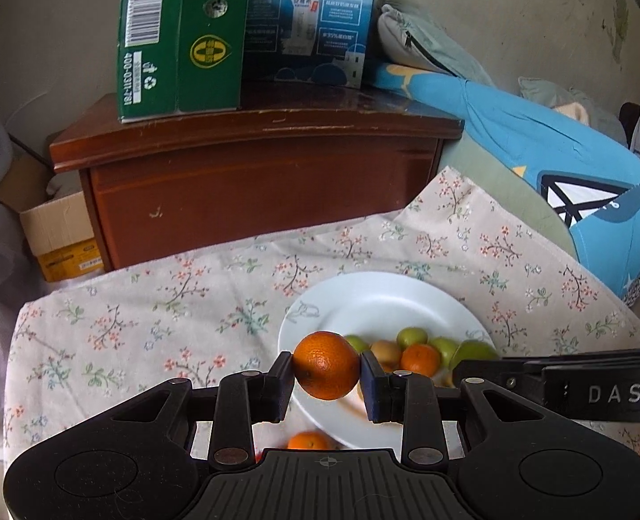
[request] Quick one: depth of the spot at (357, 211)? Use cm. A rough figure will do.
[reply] 44 cm.
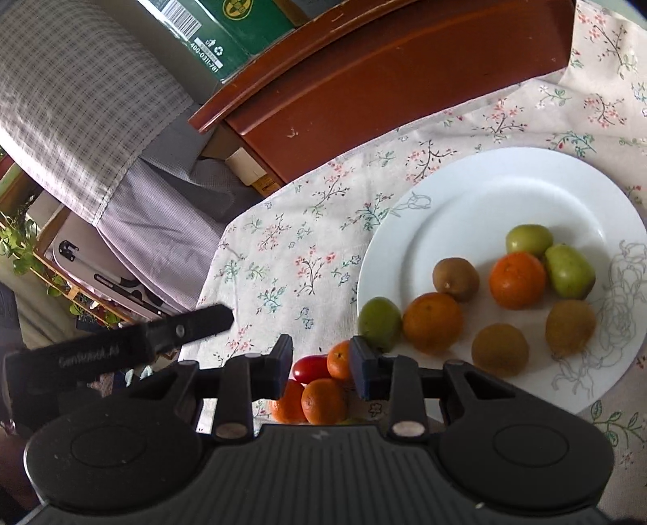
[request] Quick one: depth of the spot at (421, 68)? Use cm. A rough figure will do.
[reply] 24 cm.
